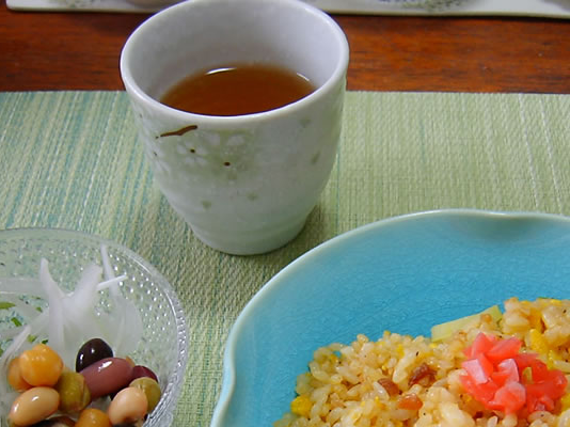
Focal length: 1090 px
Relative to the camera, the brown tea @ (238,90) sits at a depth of 47 centimetres.
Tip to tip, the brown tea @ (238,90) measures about 7 centimetres.
